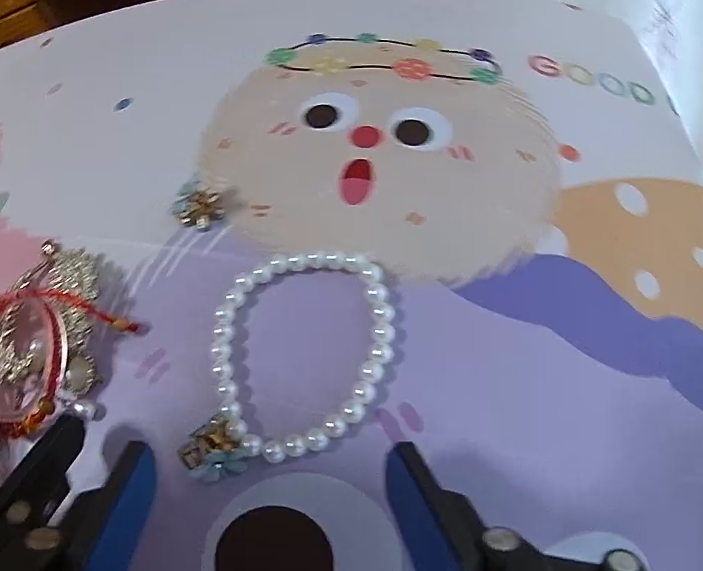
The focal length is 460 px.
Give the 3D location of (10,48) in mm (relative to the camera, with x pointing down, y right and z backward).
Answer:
(-268, -340, -329)

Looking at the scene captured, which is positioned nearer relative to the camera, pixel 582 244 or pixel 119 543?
pixel 119 543

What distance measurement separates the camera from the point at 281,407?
151 mm

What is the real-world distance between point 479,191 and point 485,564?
0.498 ft

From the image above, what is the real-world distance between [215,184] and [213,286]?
5.5cm

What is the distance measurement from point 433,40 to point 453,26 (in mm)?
25

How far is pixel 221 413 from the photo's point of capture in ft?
0.487

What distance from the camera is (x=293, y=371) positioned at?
157 mm

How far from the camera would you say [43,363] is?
0.156m

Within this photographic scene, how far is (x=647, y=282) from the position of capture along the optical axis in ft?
0.537

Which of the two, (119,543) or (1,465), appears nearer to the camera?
(119,543)

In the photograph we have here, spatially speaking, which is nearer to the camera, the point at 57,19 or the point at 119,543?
the point at 119,543

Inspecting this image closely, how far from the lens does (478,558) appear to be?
0.226 feet

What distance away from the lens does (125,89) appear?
0.808ft

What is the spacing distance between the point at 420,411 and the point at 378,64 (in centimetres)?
18.4

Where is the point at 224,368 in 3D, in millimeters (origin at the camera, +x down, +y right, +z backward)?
(29, -45, -155)

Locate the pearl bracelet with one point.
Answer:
(223, 354)

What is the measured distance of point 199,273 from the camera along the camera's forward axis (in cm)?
17.8
